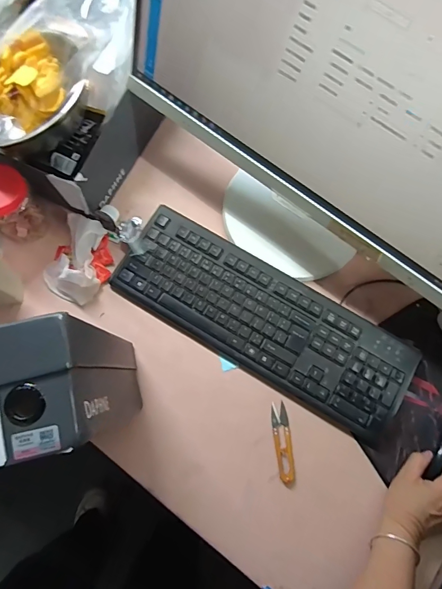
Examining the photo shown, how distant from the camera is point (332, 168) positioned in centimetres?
45.4

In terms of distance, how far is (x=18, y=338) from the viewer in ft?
0.899

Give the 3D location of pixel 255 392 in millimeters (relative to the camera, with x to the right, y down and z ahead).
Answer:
(49, 140, 556)

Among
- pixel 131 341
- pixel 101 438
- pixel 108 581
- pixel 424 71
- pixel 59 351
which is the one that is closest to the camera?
pixel 59 351

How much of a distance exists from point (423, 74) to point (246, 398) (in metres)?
0.428

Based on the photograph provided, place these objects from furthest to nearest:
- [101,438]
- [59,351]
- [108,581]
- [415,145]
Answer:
[108,581] > [101,438] > [415,145] > [59,351]

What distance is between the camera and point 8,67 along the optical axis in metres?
0.475

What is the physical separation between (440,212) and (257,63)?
255 mm

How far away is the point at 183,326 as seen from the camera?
0.565 meters

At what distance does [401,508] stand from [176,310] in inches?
15.28

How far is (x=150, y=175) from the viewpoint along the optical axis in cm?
64.3

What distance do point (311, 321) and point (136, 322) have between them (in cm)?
25.3

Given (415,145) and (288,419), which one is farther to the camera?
(288,419)

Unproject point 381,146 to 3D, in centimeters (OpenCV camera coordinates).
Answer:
(16.9, -15.5, 41.1)

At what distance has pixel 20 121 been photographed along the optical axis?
0.487 m

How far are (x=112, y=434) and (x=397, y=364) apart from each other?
403mm

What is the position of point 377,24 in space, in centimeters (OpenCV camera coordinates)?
(14.1, -24.4, 35.3)

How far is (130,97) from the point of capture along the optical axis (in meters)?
0.566

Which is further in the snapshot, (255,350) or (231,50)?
(255,350)

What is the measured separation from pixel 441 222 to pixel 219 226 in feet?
1.018

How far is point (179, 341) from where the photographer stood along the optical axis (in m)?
0.563

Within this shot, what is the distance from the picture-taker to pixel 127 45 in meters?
0.520

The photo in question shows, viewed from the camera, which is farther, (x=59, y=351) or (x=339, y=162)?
(x=339, y=162)
